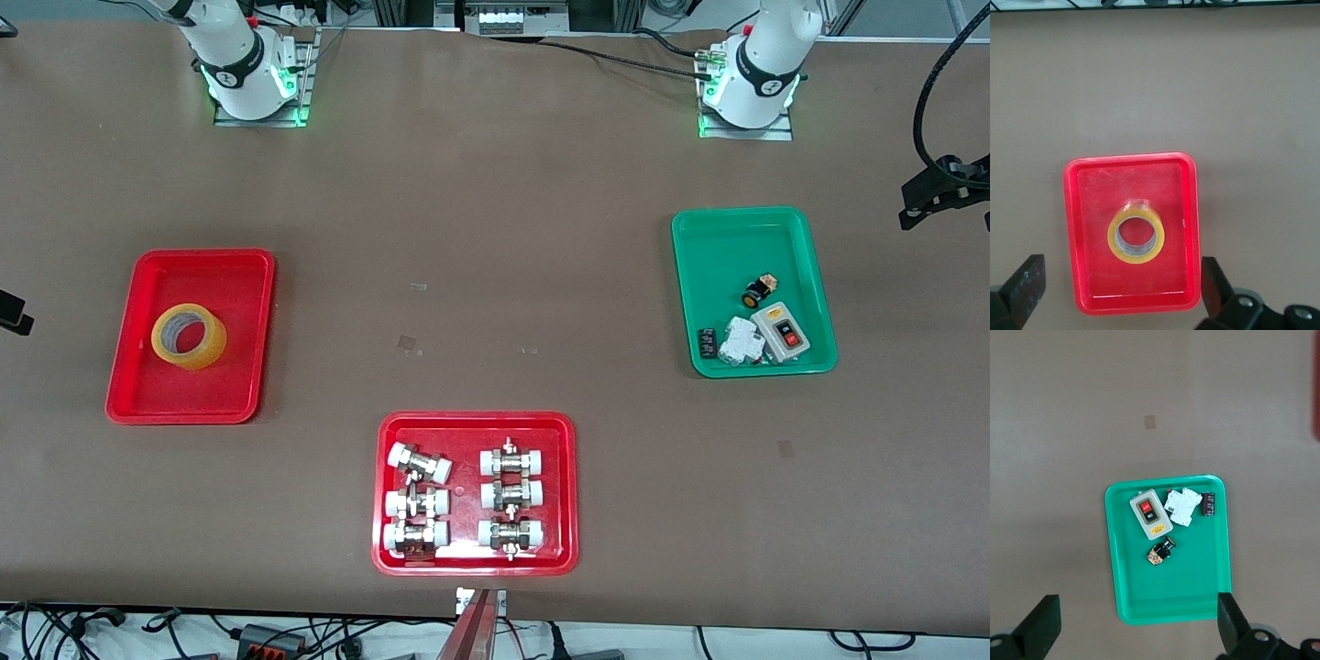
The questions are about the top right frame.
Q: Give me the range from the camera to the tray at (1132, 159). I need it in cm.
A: 53.5 centimetres
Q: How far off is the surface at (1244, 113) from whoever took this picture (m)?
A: 0.555 metres
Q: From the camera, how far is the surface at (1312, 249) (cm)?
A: 58.7 centimetres
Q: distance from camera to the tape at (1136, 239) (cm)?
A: 57.1 centimetres
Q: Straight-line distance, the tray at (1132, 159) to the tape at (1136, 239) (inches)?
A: 6.9 inches
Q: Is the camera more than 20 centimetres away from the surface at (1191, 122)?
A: yes
